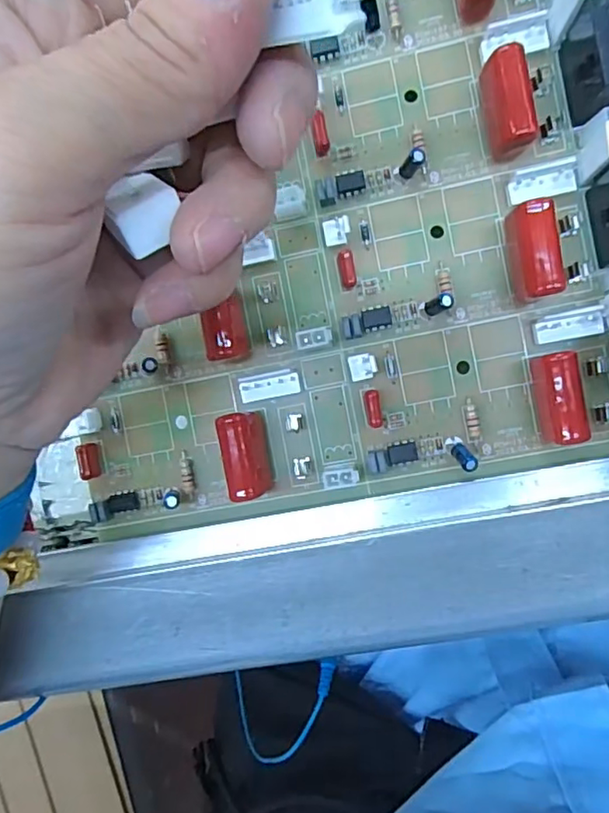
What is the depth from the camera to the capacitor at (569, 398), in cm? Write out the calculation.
Edge pixels: (561, 352), (572, 444)
Actual size across the view ≈ 2.8 cm
Size in the image = √((572 − 561)² + (444 − 352)²) = 93 px
Focal length ≈ 580 px
Depth = focal length × actual size ÷ size in the image = 580 × 2.8 ÷ 93 = 17.5 cm
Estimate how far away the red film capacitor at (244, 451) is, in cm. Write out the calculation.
Edge pixels: (236, 412), (253, 500)
Actual size across the view ≈ 2.9 cm
Size in the image = √((253 − 236)² + (500 − 412)²) = 90 px
Depth = focal length × actual size ÷ size in the image = 580 × 2.9 ÷ 90 = 18.7 cm
